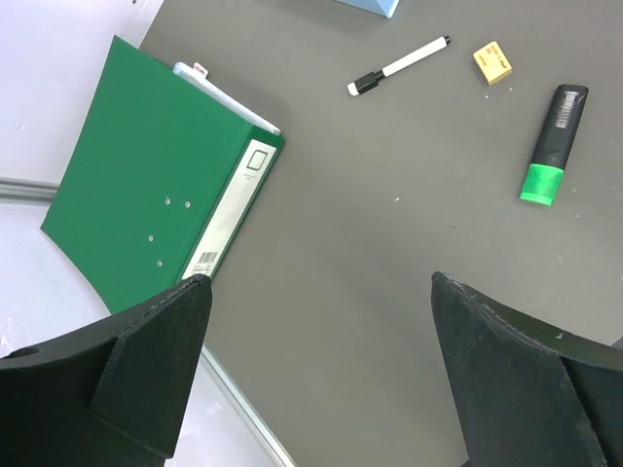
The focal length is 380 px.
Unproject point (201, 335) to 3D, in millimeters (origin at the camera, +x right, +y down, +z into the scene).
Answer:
(-43, 37, 140)

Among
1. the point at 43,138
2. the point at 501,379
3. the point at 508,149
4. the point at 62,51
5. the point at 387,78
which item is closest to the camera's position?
the point at 501,379

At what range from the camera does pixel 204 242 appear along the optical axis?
1.474ft

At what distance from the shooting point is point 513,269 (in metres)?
0.355

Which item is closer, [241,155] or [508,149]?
[508,149]

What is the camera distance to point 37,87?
53.0 centimetres

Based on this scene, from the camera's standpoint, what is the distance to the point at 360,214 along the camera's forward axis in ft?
1.390

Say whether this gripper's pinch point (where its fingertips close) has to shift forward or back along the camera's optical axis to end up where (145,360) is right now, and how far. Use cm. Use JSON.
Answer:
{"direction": "back", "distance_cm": 5.2}

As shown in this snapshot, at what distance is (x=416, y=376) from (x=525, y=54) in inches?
13.04

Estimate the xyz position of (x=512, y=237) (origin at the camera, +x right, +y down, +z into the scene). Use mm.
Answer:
(184, 4, 356)

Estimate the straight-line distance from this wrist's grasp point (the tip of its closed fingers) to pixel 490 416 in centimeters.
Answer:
7.4

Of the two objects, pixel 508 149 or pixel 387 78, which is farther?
pixel 387 78

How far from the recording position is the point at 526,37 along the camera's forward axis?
0.352 metres

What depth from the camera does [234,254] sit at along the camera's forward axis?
1.642 feet

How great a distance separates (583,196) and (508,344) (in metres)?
0.316

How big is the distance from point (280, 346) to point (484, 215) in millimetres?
278

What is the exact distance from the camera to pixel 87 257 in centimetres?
52.8

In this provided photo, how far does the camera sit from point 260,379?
0.480m

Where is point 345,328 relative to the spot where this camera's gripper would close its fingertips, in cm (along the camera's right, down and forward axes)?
(3.1, 8.7, 28.1)

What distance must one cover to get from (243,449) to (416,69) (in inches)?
20.55

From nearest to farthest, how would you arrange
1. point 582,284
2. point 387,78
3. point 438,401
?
point 582,284 → point 438,401 → point 387,78

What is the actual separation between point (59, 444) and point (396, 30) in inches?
17.58

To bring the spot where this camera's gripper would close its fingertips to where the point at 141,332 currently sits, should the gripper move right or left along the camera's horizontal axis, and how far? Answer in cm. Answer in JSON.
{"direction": "left", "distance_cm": 4.5}

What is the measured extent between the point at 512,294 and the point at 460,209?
0.093m

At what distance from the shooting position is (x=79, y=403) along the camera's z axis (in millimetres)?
72

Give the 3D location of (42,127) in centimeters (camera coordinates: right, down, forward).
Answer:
(-41.7, -16.2, 57.2)
